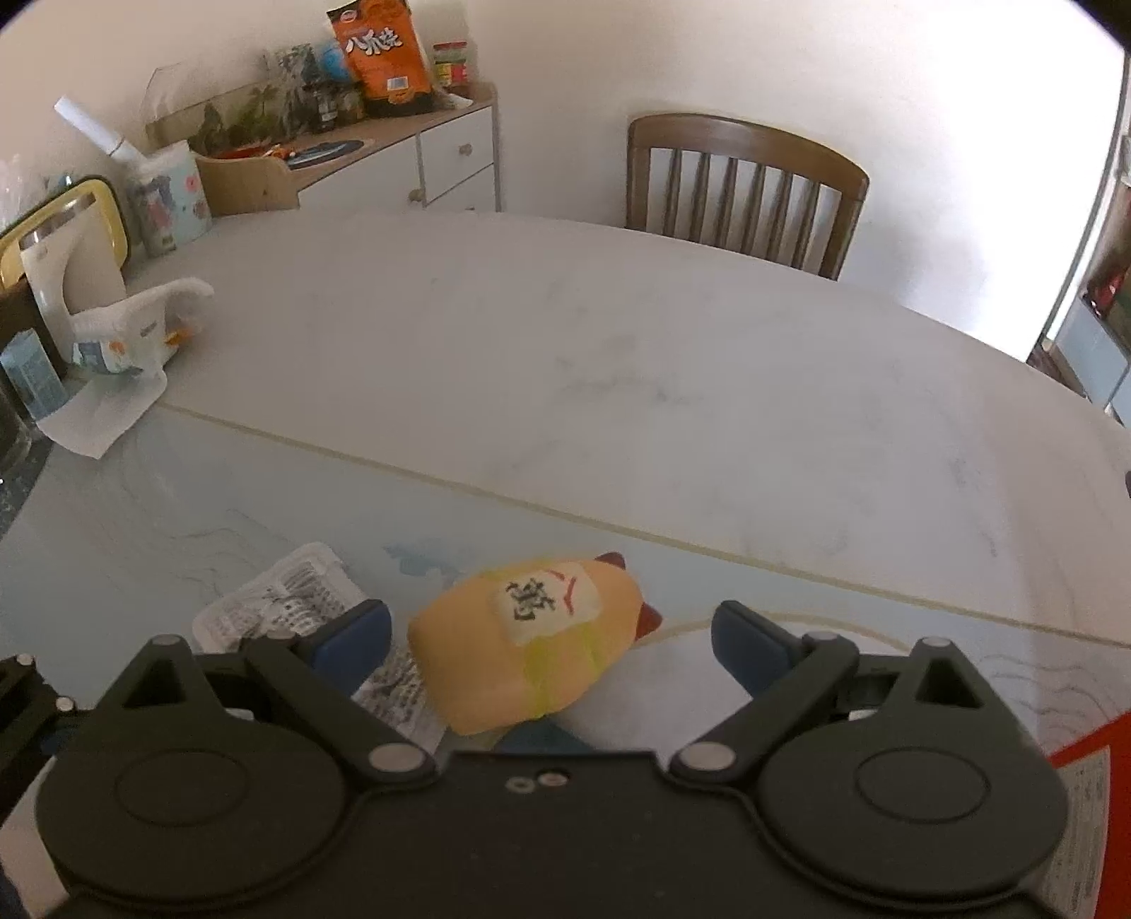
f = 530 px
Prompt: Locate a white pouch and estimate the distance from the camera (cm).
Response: <283, 601>, 17.4cm

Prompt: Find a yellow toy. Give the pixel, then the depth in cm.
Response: <531, 651>, 13.7cm

